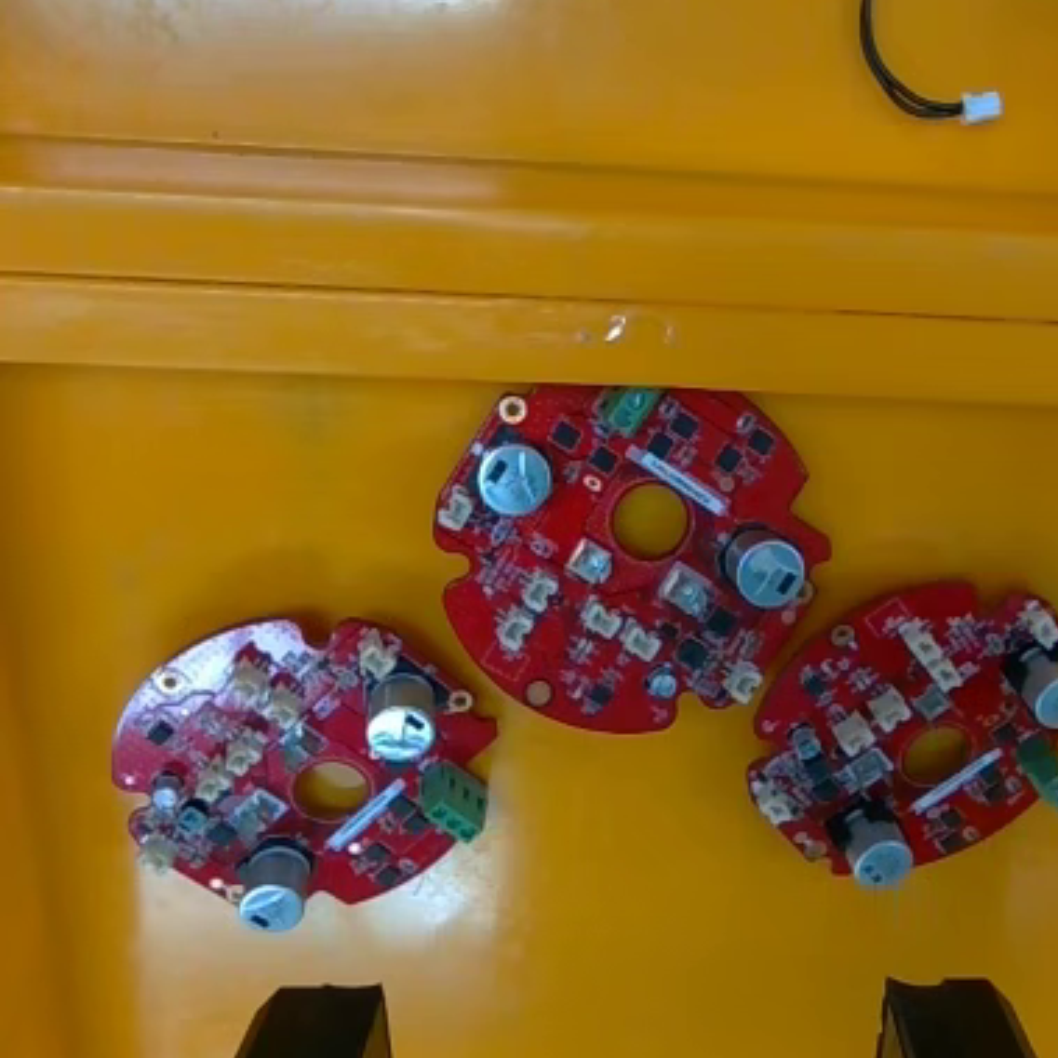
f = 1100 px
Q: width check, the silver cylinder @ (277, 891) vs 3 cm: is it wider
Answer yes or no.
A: no
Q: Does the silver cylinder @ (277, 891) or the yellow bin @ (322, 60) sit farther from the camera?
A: Probably the silver cylinder.
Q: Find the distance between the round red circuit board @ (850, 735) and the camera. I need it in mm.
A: I'd estimate 275 mm.
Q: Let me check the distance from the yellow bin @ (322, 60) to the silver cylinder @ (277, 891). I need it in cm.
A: Estimated: 19.8 cm.
